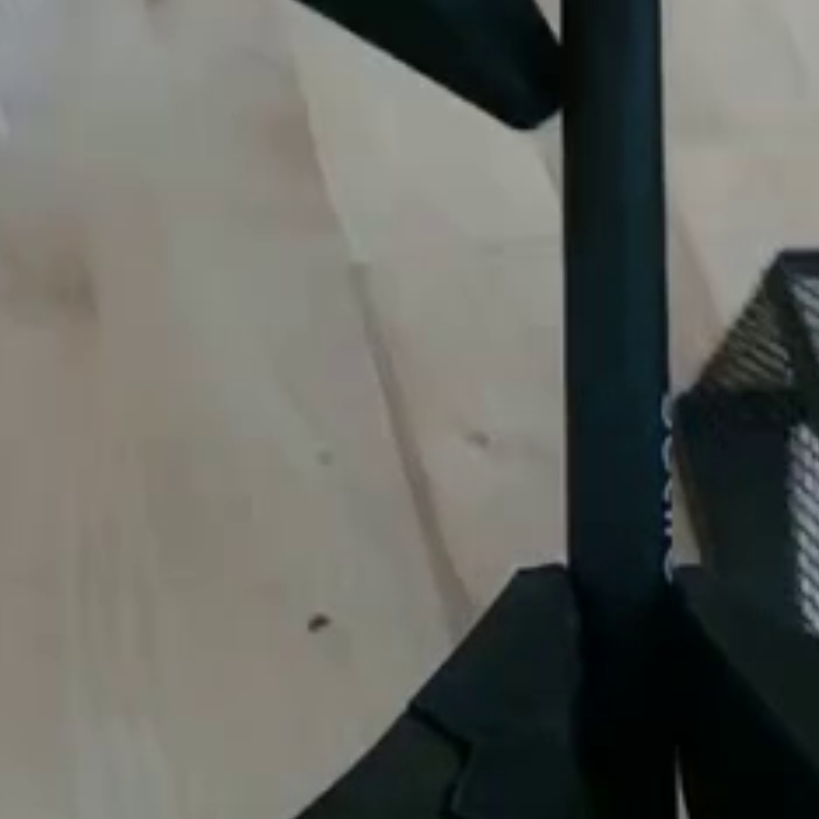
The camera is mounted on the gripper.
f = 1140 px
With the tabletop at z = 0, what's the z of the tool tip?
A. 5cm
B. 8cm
B.
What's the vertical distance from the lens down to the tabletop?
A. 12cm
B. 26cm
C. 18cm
C.
